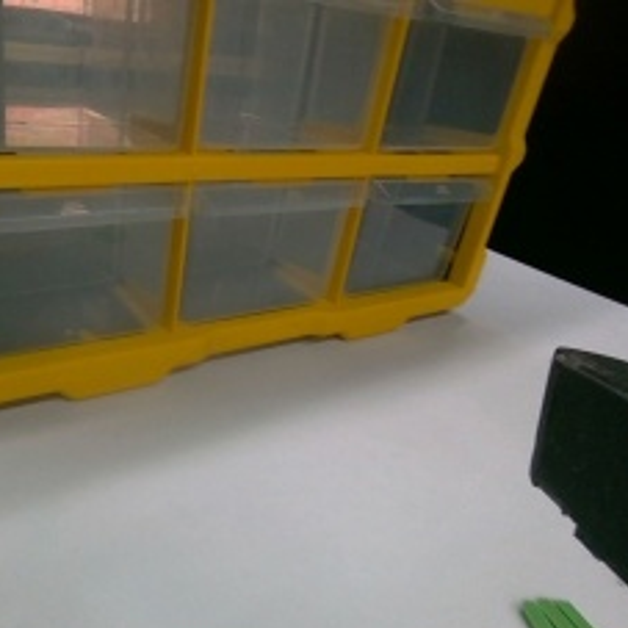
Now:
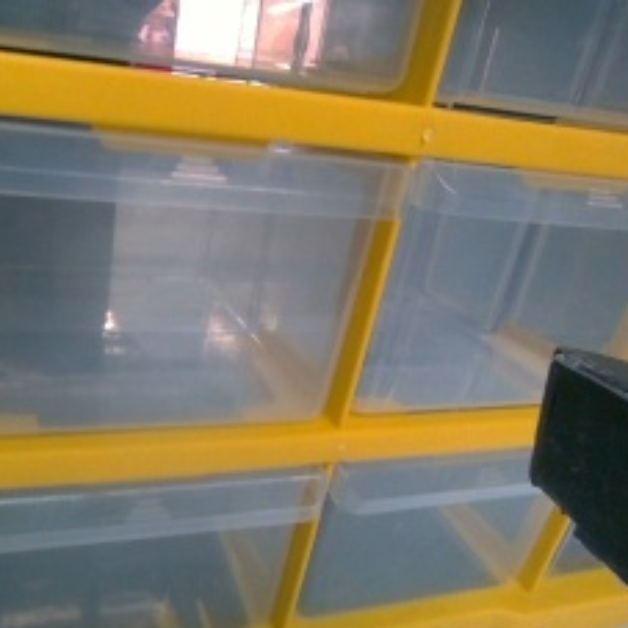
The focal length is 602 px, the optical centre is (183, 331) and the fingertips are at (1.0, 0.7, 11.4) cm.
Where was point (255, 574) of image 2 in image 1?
[144, 298]
